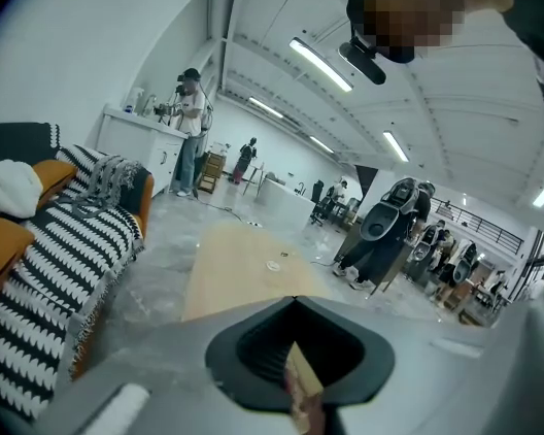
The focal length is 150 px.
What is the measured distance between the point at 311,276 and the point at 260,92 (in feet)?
15.335

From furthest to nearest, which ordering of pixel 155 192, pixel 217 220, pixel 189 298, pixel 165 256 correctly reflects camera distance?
pixel 217 220 → pixel 155 192 → pixel 165 256 → pixel 189 298

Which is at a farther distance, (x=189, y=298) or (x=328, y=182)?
(x=328, y=182)

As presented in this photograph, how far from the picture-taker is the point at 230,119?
4146 millimetres

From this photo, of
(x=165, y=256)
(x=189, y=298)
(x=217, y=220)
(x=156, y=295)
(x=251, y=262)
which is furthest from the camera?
(x=217, y=220)

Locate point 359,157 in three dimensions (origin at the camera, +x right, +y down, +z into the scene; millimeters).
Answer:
(2545, -1819, 4050)

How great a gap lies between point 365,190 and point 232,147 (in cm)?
407.1

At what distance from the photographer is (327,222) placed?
4.296m

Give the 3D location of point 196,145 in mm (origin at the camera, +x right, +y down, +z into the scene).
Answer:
(-970, -903, 1818)

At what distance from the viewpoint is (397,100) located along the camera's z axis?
1.720m

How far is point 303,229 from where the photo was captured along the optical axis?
2947mm

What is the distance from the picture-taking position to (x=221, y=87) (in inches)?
153.71

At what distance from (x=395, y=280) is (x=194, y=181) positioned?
3.833 m

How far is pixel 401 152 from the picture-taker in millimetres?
2604

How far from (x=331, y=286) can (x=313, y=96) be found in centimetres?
375.0

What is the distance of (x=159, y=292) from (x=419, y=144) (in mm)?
4450

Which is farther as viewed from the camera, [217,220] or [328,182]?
[328,182]

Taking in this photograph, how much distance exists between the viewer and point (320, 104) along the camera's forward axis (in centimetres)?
310.4

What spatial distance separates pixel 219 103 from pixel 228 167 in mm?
1996

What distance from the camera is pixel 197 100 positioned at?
1.437m

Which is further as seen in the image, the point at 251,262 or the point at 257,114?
the point at 257,114

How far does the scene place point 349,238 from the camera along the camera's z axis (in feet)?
6.243

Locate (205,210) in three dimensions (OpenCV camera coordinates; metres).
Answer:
(-0.824, -0.084, 1.887)
